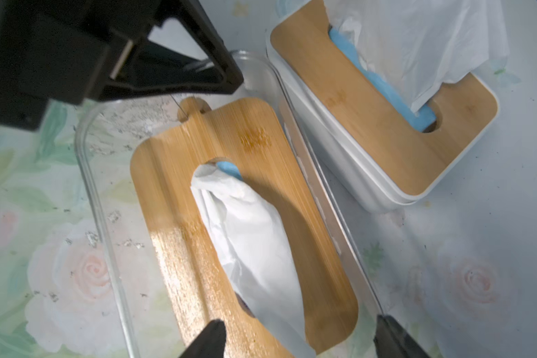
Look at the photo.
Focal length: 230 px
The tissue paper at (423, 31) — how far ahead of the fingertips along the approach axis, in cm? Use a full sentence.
The remaining forward travel before the fingers are even with the tissue paper at (423, 31) is 10.9 centimetres.
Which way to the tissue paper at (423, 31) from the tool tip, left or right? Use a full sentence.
Relative to the end effector, the tissue paper at (423, 31) falls on the right.
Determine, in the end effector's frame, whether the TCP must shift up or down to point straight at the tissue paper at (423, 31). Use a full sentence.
For pointing at the tissue paper at (423, 31), the required vertical shift in the gripper's frame is up.
